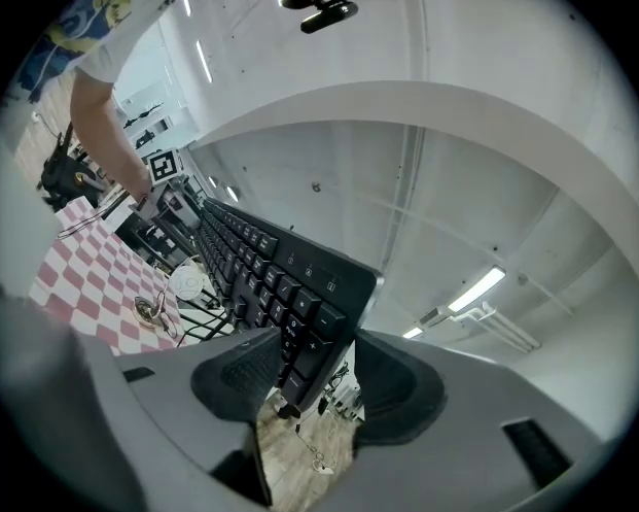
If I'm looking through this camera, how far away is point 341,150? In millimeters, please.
I'd estimate 2429 mm.
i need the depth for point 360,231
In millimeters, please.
3625 mm, roughly.
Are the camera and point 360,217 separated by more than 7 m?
No
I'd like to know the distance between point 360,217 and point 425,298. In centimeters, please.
I'd say 255.9 cm.
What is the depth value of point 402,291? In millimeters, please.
3924 mm.
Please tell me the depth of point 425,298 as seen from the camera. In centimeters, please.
That's 337.7 cm.
